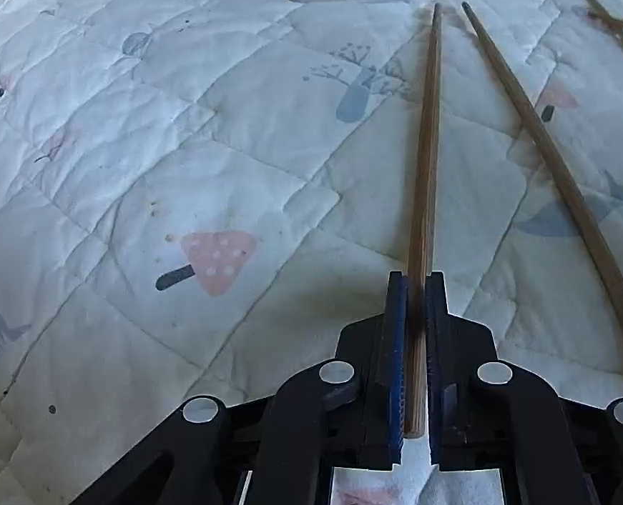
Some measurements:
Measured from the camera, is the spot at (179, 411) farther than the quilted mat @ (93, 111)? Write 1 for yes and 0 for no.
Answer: 0
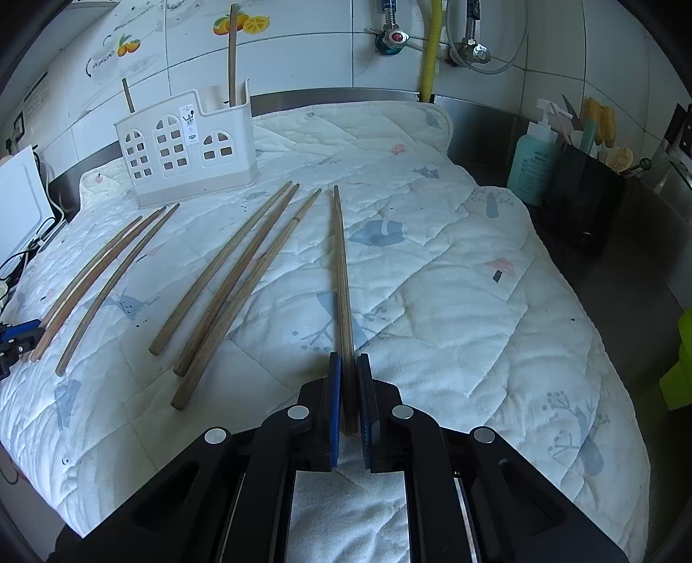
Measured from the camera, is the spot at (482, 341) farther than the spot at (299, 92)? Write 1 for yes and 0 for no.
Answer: 0
